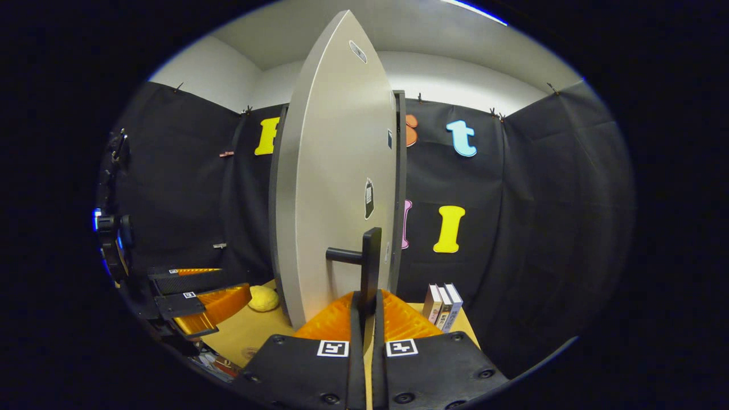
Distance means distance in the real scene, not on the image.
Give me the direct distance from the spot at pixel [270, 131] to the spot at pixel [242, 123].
It comes to 27.6 centimeters.
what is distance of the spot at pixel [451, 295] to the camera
Roughly 42.8 centimeters from the viewpoint.
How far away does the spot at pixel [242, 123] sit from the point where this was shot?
It's roughly 80.4 centimeters from the lens.
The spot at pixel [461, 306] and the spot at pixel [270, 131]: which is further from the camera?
It's the spot at pixel [270, 131].
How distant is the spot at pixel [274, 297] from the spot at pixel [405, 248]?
It comes to 65.0 centimeters.
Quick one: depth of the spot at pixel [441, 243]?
That's 76.2 centimeters.
